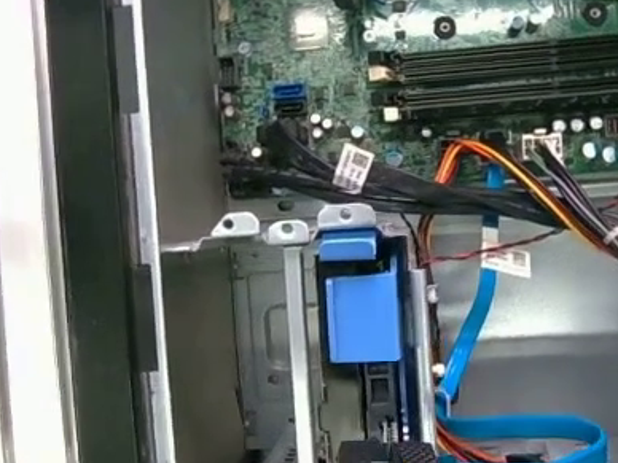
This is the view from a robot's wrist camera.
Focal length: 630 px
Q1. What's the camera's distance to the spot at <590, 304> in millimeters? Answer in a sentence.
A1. Along the camera's viewing axis, the spot at <590, 304> is 330 mm out.

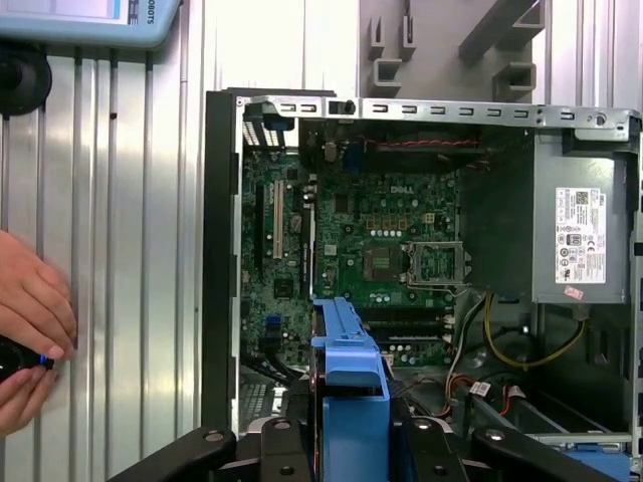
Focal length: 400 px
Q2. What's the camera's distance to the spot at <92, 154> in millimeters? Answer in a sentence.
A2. Along the camera's viewing axis, the spot at <92, 154> is 458 mm out.

